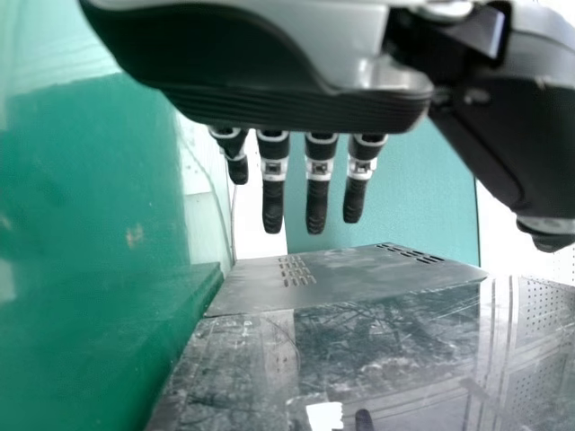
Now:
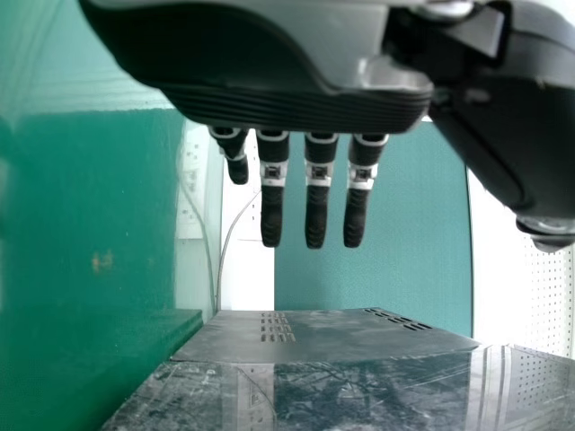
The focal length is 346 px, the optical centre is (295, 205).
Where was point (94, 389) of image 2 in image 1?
[146, 358]
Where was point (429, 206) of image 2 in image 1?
[430, 138]
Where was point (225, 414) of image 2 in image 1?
[270, 362]
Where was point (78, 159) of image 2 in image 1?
[99, 142]
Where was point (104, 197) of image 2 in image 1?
[127, 172]
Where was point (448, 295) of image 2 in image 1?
[454, 225]
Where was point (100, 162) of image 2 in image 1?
[118, 139]
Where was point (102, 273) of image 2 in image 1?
[136, 246]
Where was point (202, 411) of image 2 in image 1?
[250, 362]
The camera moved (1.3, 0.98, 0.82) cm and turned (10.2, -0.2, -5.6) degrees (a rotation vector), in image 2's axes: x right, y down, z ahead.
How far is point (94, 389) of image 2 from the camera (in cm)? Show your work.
Same point in image 1: (146, 358)
Lens distortion: too large to triangulate
Depth ≈ 14.7 cm
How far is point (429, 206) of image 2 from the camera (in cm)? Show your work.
Same point in image 1: (430, 138)
Lens distortion: too large to triangulate
Depth ≈ 80.2 cm
